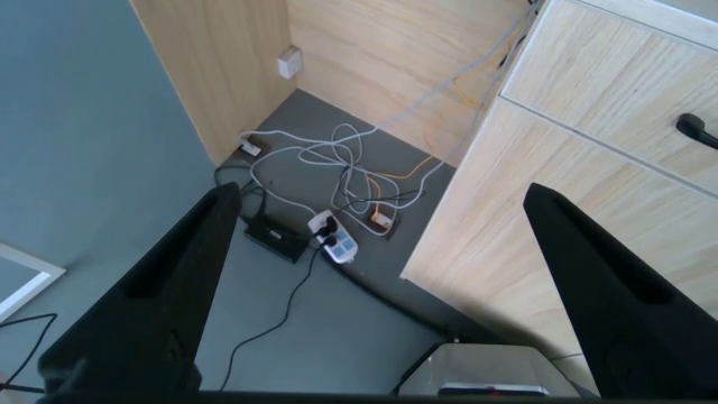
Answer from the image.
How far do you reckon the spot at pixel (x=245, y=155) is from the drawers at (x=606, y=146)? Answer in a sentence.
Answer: It comes to 102.7cm.
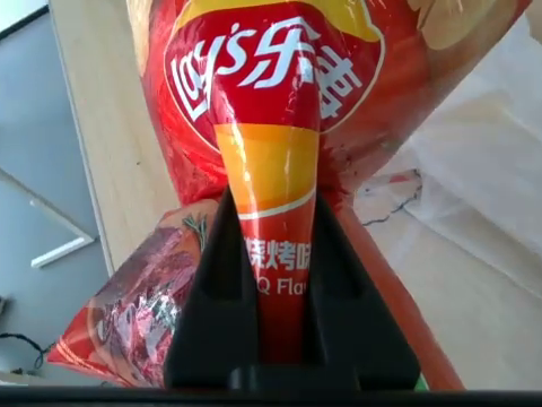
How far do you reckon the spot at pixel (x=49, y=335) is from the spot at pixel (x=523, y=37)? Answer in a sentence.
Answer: It comes to 158.1cm.
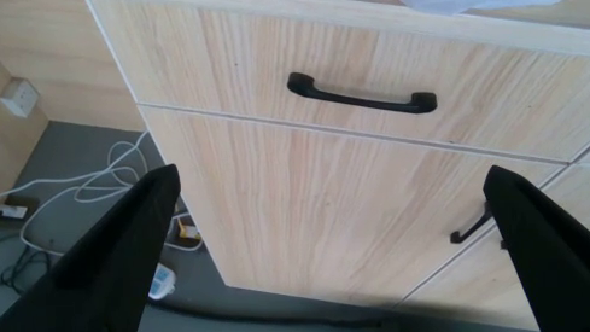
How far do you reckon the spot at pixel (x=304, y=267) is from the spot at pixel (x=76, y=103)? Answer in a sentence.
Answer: It comes to 84.1cm.
